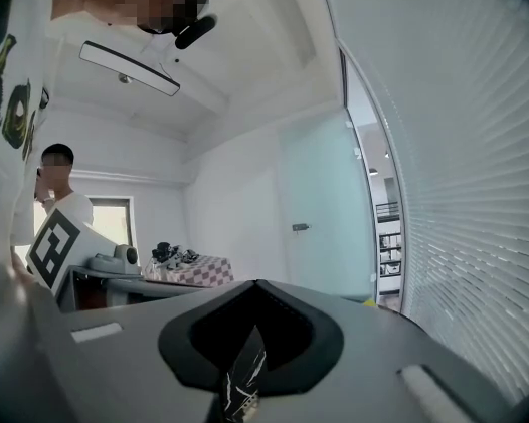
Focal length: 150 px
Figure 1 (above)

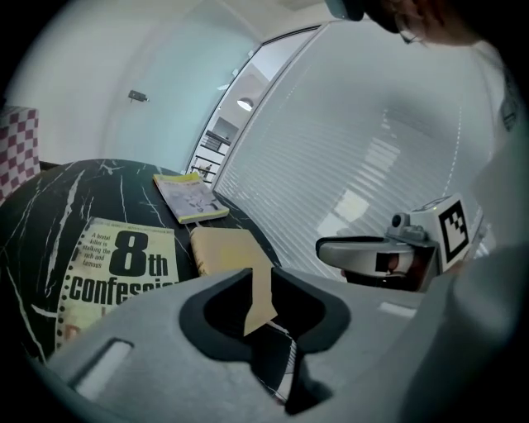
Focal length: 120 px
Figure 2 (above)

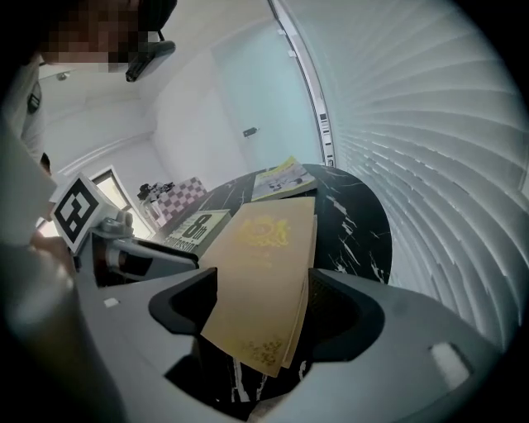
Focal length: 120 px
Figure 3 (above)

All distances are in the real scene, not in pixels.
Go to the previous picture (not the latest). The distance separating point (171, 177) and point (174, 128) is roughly 1.1 m.
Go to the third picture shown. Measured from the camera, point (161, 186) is 1.4 m away.
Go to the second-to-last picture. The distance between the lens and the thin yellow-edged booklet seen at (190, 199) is 0.4 m.
